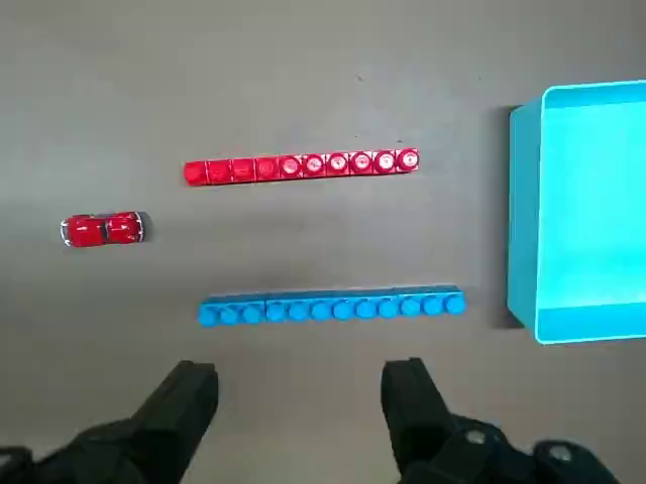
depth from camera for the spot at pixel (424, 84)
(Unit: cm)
~54.1 centimetres
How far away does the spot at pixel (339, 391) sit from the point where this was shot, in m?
~0.620 metres
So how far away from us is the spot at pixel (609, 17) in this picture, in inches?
~20.8 inches
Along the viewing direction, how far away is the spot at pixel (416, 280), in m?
~0.589 metres
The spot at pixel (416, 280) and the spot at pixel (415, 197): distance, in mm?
~126 millimetres
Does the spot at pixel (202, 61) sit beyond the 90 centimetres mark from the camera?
no
